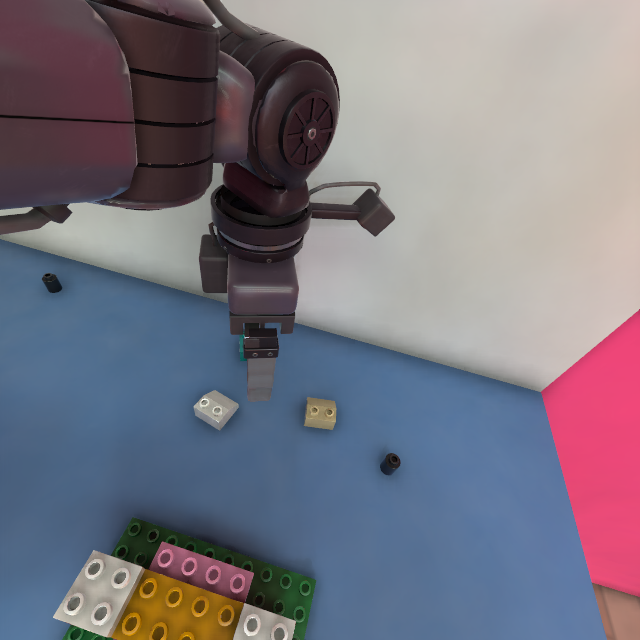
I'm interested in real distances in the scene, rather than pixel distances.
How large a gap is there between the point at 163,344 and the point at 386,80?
352mm

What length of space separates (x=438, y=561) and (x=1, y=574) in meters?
0.344

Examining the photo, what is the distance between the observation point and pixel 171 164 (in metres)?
0.141

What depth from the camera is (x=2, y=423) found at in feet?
1.055

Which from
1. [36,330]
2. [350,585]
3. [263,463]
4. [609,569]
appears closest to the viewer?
[350,585]

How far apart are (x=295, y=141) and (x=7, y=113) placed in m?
0.118

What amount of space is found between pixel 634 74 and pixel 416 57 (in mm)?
142

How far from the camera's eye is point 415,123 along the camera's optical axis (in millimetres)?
272

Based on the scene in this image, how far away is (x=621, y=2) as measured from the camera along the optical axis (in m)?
0.205

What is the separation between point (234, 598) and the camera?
209mm

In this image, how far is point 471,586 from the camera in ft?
0.959

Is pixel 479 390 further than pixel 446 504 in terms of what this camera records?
Yes

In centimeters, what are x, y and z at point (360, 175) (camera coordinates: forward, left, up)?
(31.1, -3.7, 13.2)

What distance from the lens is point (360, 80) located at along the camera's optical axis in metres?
0.261

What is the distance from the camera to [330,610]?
0.876 feet

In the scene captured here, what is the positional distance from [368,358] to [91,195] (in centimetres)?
36.3

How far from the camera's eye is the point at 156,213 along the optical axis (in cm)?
39.3

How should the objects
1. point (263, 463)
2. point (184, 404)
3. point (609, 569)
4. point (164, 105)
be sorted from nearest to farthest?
1. point (164, 105)
2. point (263, 463)
3. point (184, 404)
4. point (609, 569)

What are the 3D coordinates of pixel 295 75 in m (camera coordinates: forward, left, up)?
(0.160, 0.012, 0.115)

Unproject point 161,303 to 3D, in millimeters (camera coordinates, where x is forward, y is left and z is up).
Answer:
(452, 210, 22)

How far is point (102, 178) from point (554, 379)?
50.3 centimetres

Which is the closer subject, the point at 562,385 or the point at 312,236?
the point at 312,236

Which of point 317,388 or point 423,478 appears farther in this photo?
point 317,388
